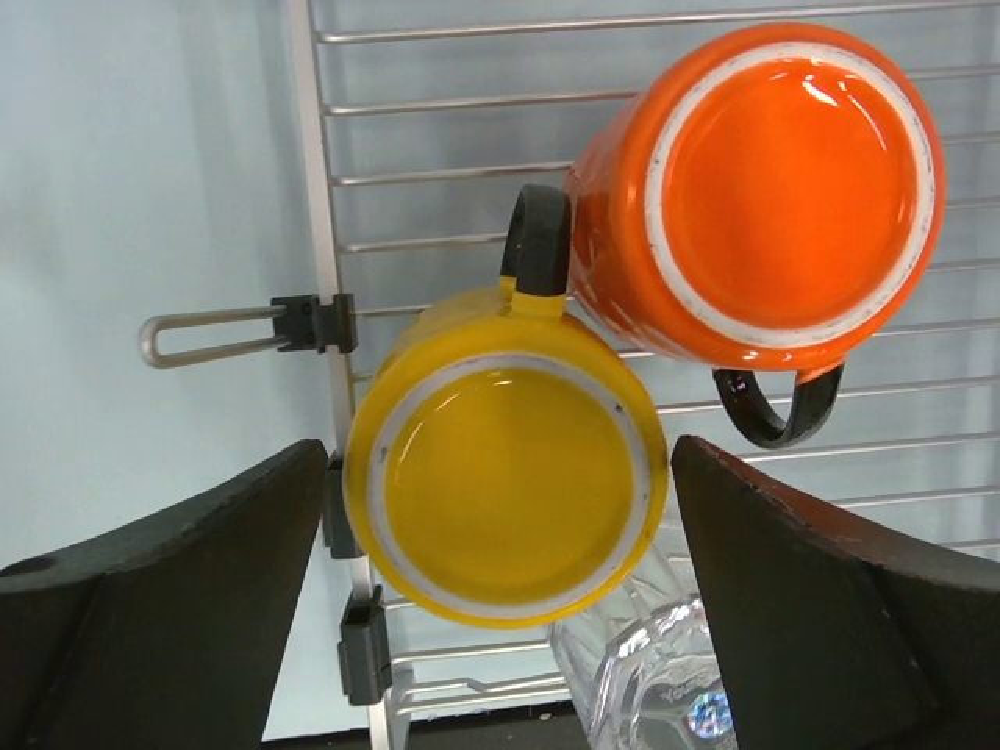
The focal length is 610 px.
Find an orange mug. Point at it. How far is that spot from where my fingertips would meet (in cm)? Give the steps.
Where the fingertips would meet: at (497, 452), depth ≈ 14.9 cm
Orange mug: at (758, 202), depth ≈ 14.5 cm
Forward = object depth - fingertip depth = 14.5 - 14.9 = -0.4 cm
Right of the fingertips ≈ 6.2 cm
Down from the fingertips ≈ -6.0 cm
Distance = √(forward² + right² + down²) = √((-0.4)² + 6.2² + (-6.0)²) = 8.6 cm
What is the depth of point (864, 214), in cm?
14.6
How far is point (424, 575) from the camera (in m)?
0.151
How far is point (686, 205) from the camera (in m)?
0.144
